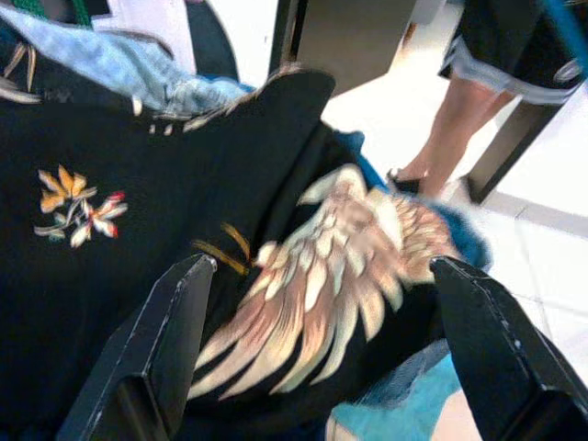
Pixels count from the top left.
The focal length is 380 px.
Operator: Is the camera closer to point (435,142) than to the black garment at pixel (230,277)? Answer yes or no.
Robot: No
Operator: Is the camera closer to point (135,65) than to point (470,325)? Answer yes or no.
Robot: No
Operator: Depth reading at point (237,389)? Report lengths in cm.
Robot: 12.3 cm
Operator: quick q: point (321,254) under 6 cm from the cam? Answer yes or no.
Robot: No
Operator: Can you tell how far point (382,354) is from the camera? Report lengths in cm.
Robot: 12.2 cm
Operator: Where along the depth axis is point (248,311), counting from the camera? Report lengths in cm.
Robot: 12.7 cm
